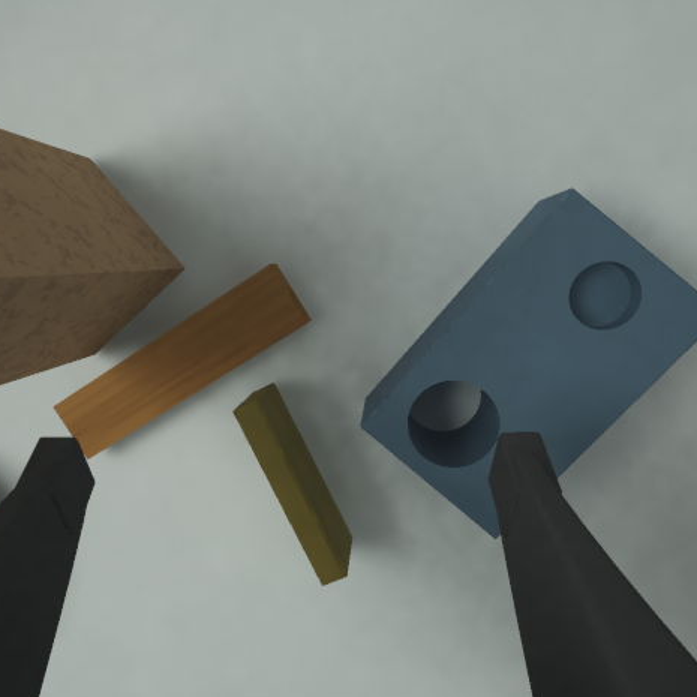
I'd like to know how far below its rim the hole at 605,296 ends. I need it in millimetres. 7 mm
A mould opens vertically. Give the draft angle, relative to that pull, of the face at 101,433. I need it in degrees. 90 deg
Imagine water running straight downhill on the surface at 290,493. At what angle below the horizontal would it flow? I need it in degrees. 0 deg
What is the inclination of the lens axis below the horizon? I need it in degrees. 80 deg
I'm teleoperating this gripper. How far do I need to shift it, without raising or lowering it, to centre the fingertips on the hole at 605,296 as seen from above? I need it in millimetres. 83 mm
